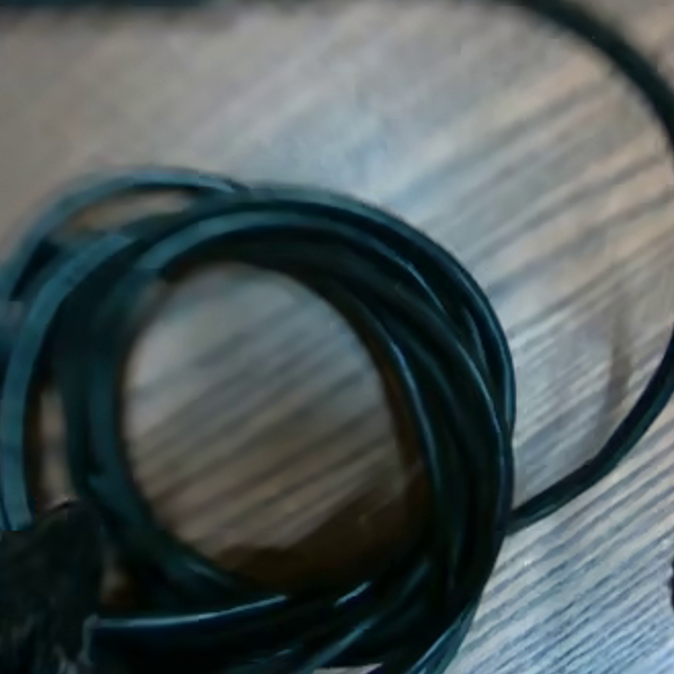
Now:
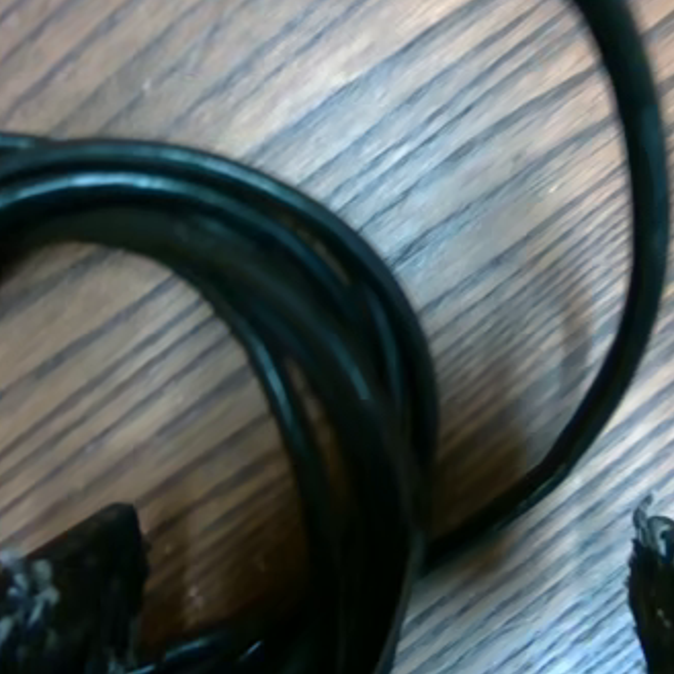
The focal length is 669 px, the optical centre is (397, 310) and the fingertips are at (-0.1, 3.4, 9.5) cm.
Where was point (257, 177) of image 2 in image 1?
[398, 224]
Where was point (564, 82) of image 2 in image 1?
[624, 171]
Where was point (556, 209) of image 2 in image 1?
[607, 268]
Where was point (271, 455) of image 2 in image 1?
[381, 440]
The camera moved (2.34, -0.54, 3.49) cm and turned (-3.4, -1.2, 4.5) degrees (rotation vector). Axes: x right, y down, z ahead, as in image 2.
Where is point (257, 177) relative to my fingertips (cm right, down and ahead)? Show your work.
Match in image 1: (398, 224)
Lens distortion: small
With the camera's turn undone = (398, 224) rotated by (3.4, 1.2, -4.5) degrees = (404, 183)
Shift in x = 404 - 257 = 147 px
Pixels from centre = 404 - 397 = 7 px
Depth = (focal length · move right - pixels from centre · move ahead) / shift = (669 · 2.34 - 7 · 3.49) / 147 = (1565.46 - 24.43) / 147 = 1541.03 / 147 = 10.5 cm
Right of the camera = (x - centre x) · depth / focal length = (257 - 397) · 10.5 / 669 = -2.2 cm
Down from the camera = (y - centre y) · depth / focal length = (177 - 310) · 10.5 / 669 = -2.1 cm
From the fingertips = (right, down, depth) - fingertips = (-2.2, -2.1, 10.5) - (-0.1, 3.4, 9.5) = (-2.1, -5.5, 1.0) cm
If I closed now, would that point be between the fingertips? no
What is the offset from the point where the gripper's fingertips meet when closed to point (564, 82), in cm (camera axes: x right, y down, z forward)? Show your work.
Match in image 1: (624, 171)
Lens distortion: small
With the camera's turn undone = (624, 171) rotated by (3.4, 1.2, -4.5) degrees = (630, 109)
Shift in x = 630 - 564 = 66 px
Pixels from centre = 630 - 397 = 233 px
Depth = (focal length · move right - pixels from centre · move ahead) / shift = (669 · 2.34 - 233 · 3.49) / 66 = (1565.46 - 813.17) / 66 = 752.29 / 66 = 11.4 cm
Right of the camera = (x - centre x) · depth / focal length = (564 - 397) · 11.4 / 669 = 2.8 cm
Down from the camera = (y - centre y) · depth / focal length = (82 - 310) · 11.4 / 669 = -3.9 cm
From the fingertips = (right, down, depth) - fingertips = (2.8, -3.9, 11.4) - (-0.1, 3.4, 9.5) = (2.9, -7.3, 1.9) cm
If I closed now, would that point be between the fingertips? no
